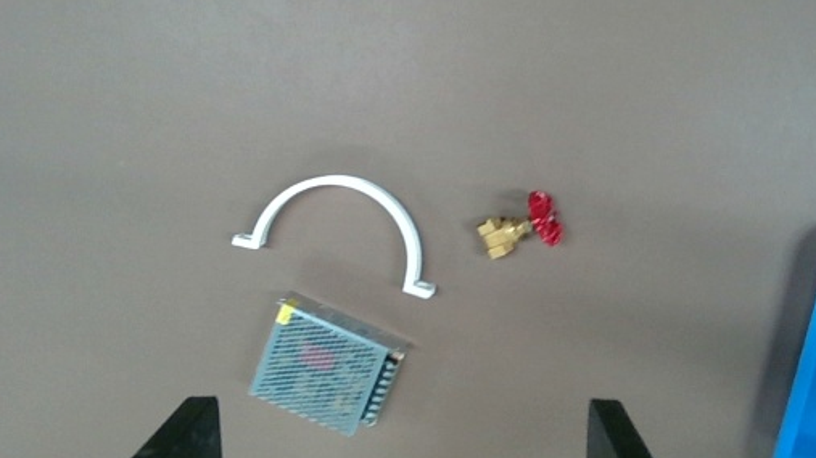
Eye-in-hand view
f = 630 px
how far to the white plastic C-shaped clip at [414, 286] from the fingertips About 0.428 meters straight-line.
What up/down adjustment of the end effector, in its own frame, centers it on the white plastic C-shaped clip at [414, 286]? Shift 0.059 meters down.
